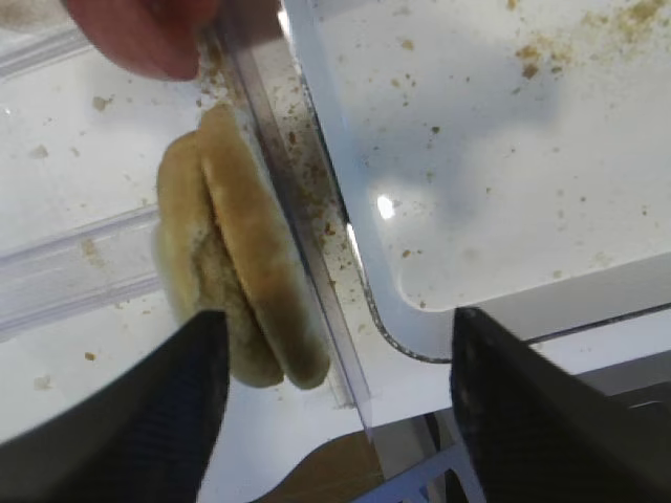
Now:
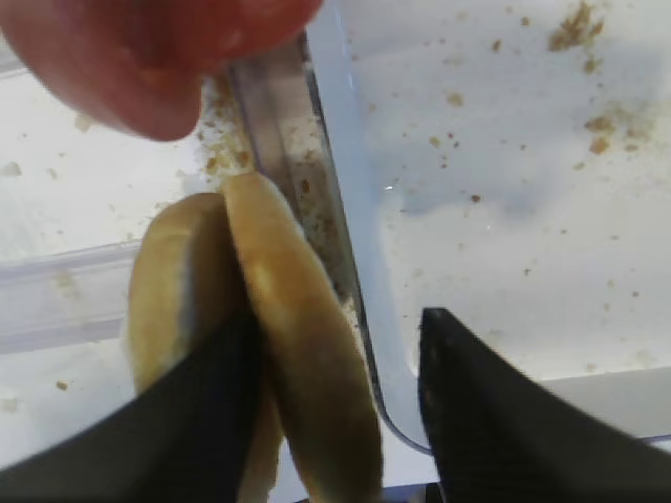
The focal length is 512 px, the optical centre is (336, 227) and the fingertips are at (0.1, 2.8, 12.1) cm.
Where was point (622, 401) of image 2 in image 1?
[588, 297]
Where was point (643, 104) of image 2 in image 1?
[559, 30]
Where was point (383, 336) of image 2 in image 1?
[375, 270]
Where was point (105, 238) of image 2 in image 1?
[122, 206]
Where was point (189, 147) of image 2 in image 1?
[191, 113]
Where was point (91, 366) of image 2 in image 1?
[116, 333]
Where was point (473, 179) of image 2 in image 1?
[432, 113]
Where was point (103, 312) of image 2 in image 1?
[124, 277]
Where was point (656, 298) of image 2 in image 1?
[604, 201]
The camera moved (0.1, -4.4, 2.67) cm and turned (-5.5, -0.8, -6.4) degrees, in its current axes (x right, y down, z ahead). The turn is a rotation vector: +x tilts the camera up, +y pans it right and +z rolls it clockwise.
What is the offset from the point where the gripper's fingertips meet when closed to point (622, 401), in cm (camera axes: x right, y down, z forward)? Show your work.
Same point in image 1: (588, 297)
Lens distortion: small
With the camera's turn undone = (588, 297) rotated by (5.5, 0.8, 6.4) degrees = (587, 276)
Parallax in y = 276 - 401 = -125 px
Pixels from centre = 276 - 227 = 49 px
Depth = (focal length * move down - pixels from centre * move ahead) / parallax = (512 * (-4.4) - 49 * 2.67) / (-125) = (-2252.8 - 130.83) / (-125) = -2383.63 / (-125) = 19.1 cm
Right of the camera = (x - centre x) * depth / focal length = (622 - 336) * 19.1 / 512 = 10.7 cm
Down from the camera = (y - centre y) * depth / focal length = (401 - 227) * 19.1 / 512 = 6.5 cm
From the fingertips = (right, down, depth) - fingertips = (10.7, 6.5, 19.1) - (0.1, 2.8, 12.1) = (10.6, 3.7, 7.0) cm
Between the fingers? no
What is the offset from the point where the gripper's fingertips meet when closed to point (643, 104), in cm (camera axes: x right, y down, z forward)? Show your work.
Same point in image 1: (559, 30)
Lens distortion: small
With the camera's turn undone = (559, 30) rotated by (5.5, 0.8, 6.4) degrees = (601, -2)
Parallax in y = -2 - 104 = -106 px
Pixels from centre = -2 - 227 = -229 px
Depth = (focal length * move down - pixels from centre * move ahead) / parallax = (512 * (-4.4) - (-229) * 2.67) / (-106) = (-2252.8 - (-611.43)) / (-106) = -1641.37 / (-106) = 15.5 cm
Right of the camera = (x - centre x) * depth / focal length = (643 - 336) * 15.5 / 512 = 9.3 cm
Down from the camera = (y - centre y) * depth / focal length = (104 - 227) * 15.5 / 512 = -3.7 cm
From the fingertips = (right, down, depth) - fingertips = (9.3, -3.7, 15.5) - (0.1, 2.8, 12.1) = (9.2, -6.5, 3.4) cm
Between the fingers? no
